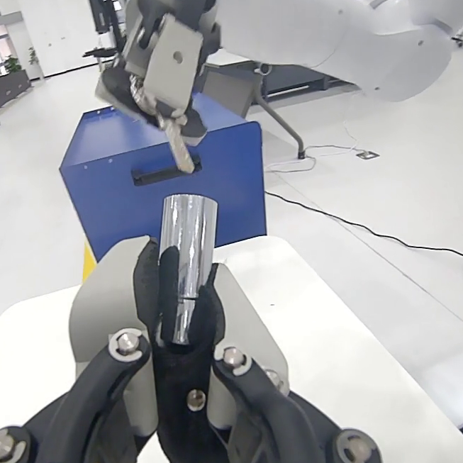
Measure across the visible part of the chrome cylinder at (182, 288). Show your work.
Physical size ≈ 5.1 cm
Endpoints: (178, 343), (191, 195)
Size in pixels = sqrt((191 - 178)^2 + (343 - 195)^2) = 149 px
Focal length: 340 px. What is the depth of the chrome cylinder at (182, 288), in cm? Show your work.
Depth = focal length * physical size / size in pixels = 340 * 5.1 / 149 = 11.6 cm
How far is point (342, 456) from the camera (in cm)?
7.0
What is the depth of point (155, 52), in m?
0.159
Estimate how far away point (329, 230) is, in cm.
179.9
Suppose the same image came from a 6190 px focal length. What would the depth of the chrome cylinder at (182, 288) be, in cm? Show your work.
Depth = focal length * physical size / size in pixels = 6190 * 5.1 / 149 = 211.9 cm
